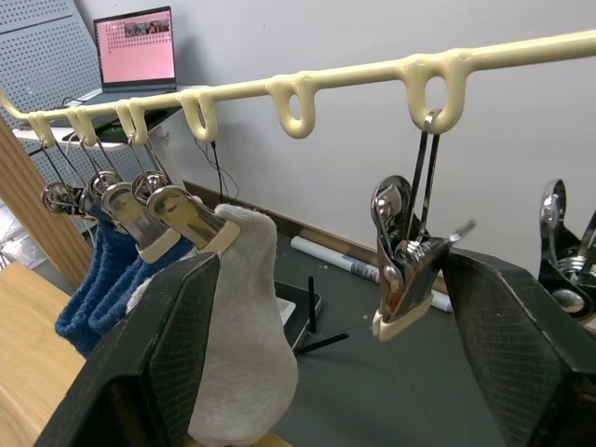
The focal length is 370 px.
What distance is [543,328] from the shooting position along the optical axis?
6.3cm

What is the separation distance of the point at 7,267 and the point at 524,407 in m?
0.64

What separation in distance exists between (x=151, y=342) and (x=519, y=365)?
0.221ft

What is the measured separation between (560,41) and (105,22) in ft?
4.51

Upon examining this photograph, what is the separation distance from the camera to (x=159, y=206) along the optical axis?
0.535ft

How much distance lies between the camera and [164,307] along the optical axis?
7.0 centimetres

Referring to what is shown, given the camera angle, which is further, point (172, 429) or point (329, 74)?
point (329, 74)

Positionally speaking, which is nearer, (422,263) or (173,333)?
(173,333)

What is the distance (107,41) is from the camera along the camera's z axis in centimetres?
114.5

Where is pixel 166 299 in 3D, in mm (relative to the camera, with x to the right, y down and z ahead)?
(-27, 16, 73)

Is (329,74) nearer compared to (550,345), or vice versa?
(550,345)

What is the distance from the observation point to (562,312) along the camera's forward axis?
66 millimetres

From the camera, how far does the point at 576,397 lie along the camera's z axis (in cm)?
5.7

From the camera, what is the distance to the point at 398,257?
0.342ft

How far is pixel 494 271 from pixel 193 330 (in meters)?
0.07

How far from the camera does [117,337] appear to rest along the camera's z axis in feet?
0.22

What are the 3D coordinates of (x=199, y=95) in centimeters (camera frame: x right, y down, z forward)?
(-3.5, -4.4, 12.9)

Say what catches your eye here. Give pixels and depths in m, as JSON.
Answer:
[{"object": "free clip", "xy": [402, 270], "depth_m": 0.104}]
